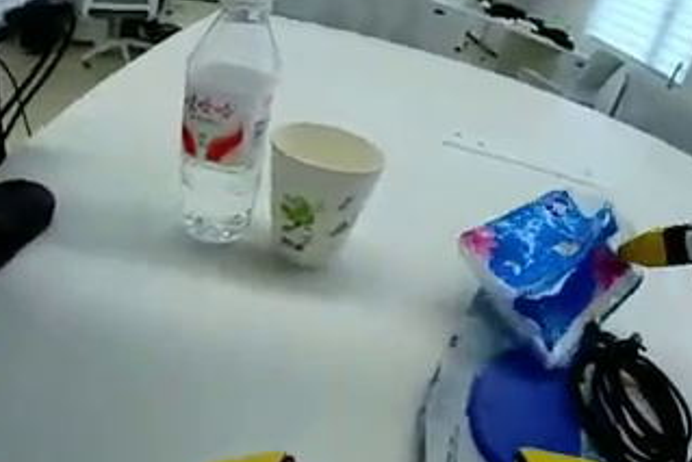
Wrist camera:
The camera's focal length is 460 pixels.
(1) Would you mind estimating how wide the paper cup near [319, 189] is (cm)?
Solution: 6 centimetres
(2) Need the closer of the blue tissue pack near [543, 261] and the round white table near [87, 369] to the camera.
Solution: the round white table
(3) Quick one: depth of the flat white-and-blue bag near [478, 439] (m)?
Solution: 0.22 metres
